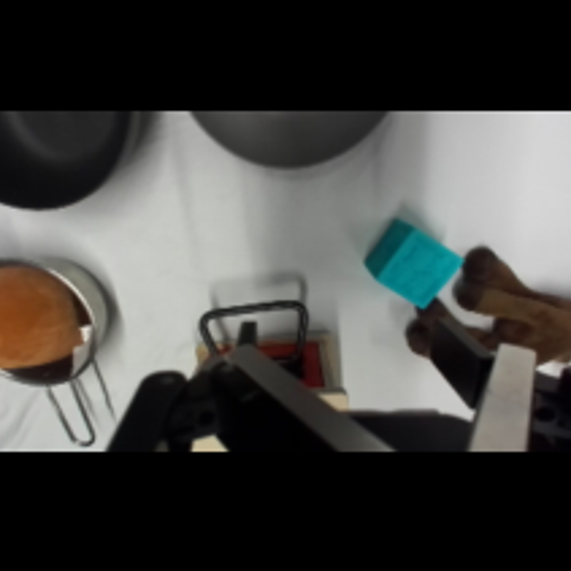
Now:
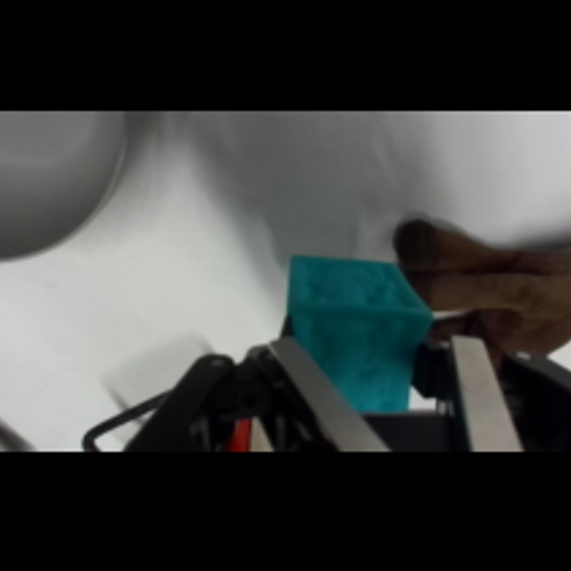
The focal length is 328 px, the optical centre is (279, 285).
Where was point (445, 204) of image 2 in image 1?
[505, 246]
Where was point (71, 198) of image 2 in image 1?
[292, 148]
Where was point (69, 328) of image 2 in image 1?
[214, 236]
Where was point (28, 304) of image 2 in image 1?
[196, 207]
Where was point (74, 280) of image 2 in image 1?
[241, 203]
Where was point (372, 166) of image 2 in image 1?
[472, 204]
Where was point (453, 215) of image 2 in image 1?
[507, 255]
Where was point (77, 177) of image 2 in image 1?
[294, 136]
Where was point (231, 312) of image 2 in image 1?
[335, 268]
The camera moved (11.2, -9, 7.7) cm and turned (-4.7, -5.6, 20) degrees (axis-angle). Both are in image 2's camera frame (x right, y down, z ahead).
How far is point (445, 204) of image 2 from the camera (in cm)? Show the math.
In image 1: (505, 246)
Lens distortion: small
With the camera's turn undone = (505, 246) rotated by (4.7, 5.6, -20) degrees = (526, 126)
Shift in x = 526 - 445 = 81 px
Pixels from centre = 526 - 279 = 247 px
Depth = (focal length · move right - pixels from centre · move ahead) / shift = (328 · 11.2 - 247 · 7.7) / 81 = (3673.6 - 1901.9) / 81 = 1771.7 / 81 = 21.9 cm
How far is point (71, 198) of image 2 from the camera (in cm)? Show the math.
In image 1: (292, 148)
Lens distortion: small
With the camera's turn undone = (292, 148) rotated by (4.7, 5.6, -20) degrees = (270, 114)
Shift in x = 270 - 71 = 199 px
Pixels from centre = 270 - 279 = -9 px
Depth = (focal length · move right - pixels from centre · move ahead) / shift = (328 · 11.2 - (-9) · 7.7) / 199 = (3673.6 - (-69.3)) / 199 = 3742.9 / 199 = 18.8 cm
